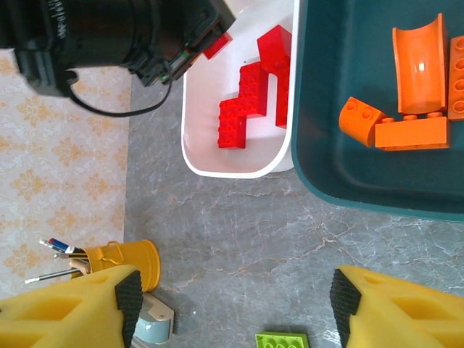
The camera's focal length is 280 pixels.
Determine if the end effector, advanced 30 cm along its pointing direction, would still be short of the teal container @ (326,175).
nope
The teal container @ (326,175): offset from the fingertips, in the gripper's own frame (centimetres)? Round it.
right: 8 cm, down: 4 cm, forward: 16 cm
